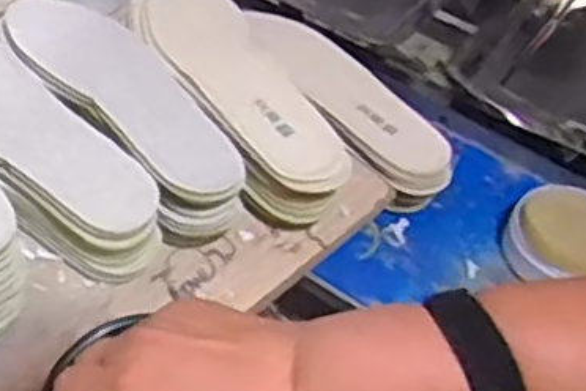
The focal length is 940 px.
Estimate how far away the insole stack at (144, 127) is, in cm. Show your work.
Opposite edges: (32, 0), (226, 230)
Real size ≈ 24.7 cm
Size in the image = √((226 − 32)² + (230 − 0)²) = 301 px
Distance from the camera = focal length × real size / size in the image = 940 × 24.7 / 301 = 77.1 cm
